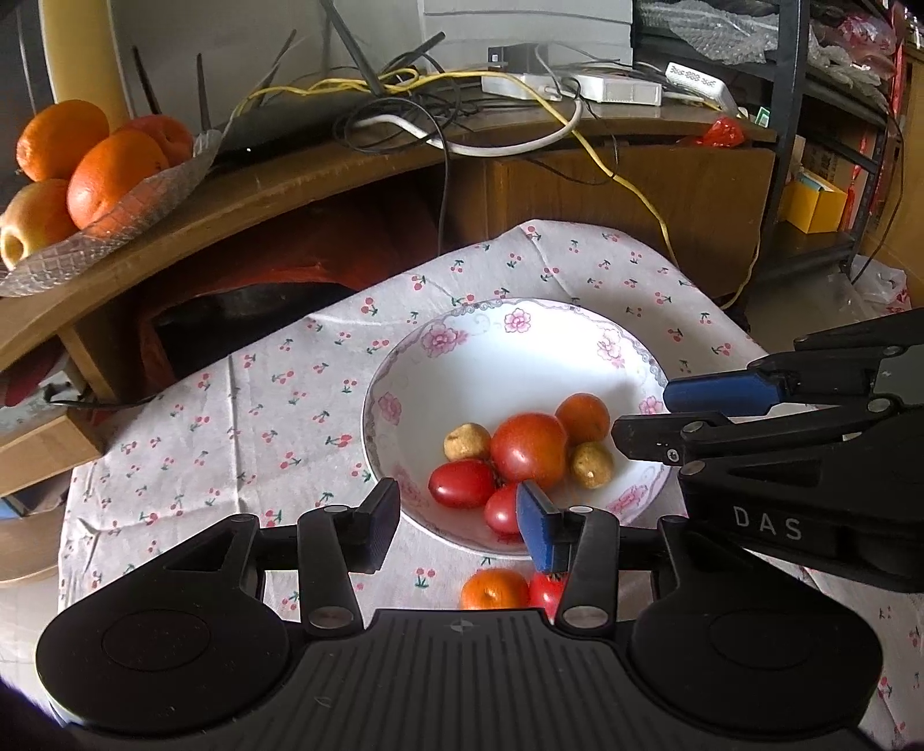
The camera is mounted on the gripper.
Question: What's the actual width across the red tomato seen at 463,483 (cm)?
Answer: 3.4 centimeters

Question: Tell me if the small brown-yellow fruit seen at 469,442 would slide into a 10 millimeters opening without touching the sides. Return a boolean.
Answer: false

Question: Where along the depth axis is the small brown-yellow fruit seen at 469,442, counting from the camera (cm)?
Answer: 23.0 centimeters

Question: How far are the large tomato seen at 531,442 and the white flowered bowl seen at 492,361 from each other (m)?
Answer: 0.095 meters

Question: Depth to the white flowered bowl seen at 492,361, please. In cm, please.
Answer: 29.4 centimeters

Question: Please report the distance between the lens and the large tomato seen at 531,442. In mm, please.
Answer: 212 millimeters

